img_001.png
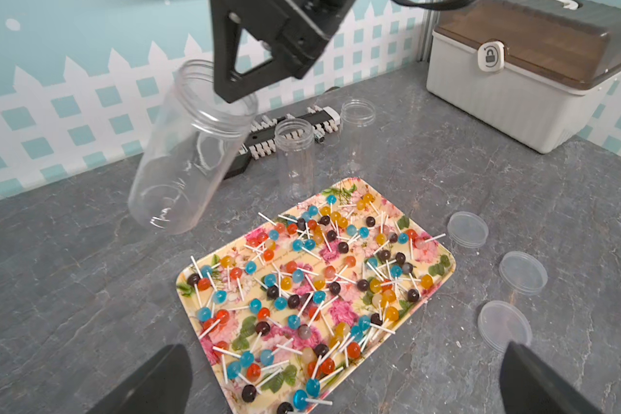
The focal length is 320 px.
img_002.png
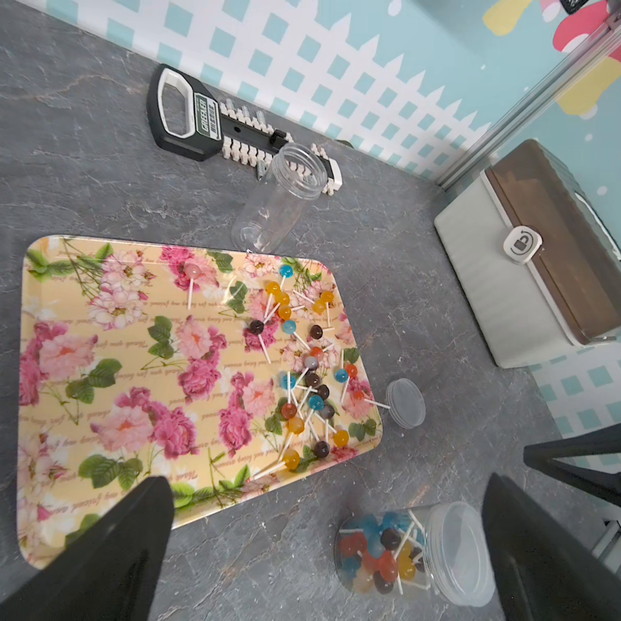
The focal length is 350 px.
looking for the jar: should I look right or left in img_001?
Left.
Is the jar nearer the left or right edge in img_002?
Right.
